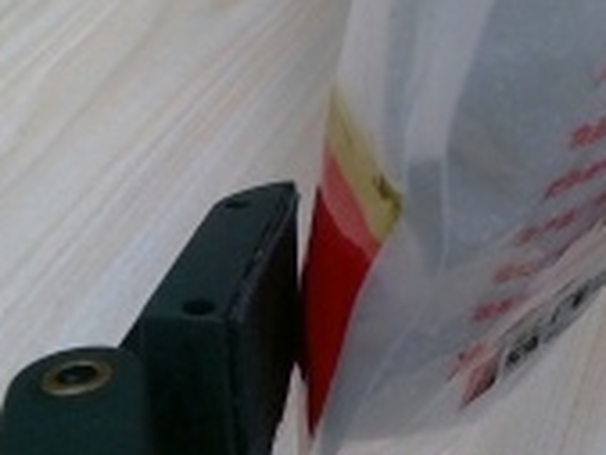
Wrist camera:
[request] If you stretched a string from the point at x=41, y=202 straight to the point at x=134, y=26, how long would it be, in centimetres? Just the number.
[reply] 8.1
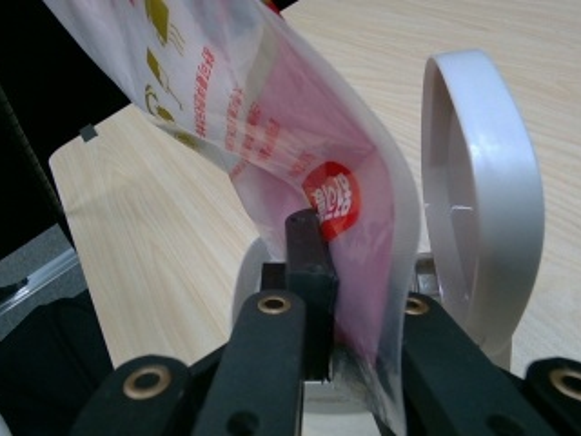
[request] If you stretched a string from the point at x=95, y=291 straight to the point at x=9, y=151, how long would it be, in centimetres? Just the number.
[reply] 108.4
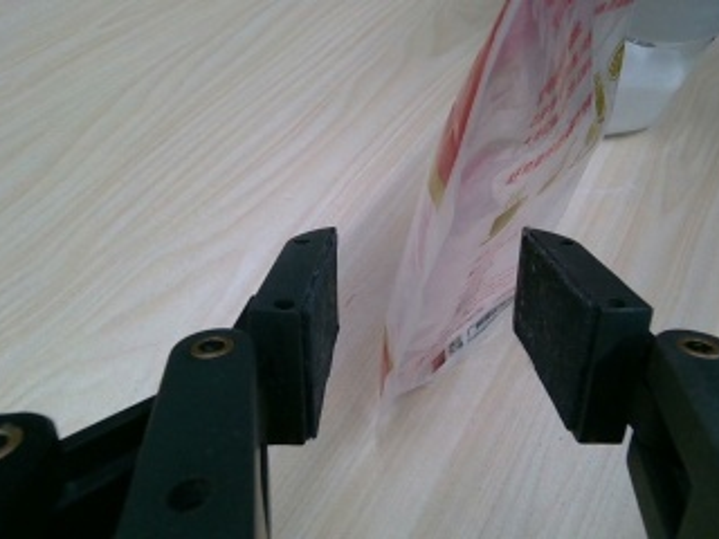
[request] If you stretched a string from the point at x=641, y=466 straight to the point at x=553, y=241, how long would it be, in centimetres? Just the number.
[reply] 4.6
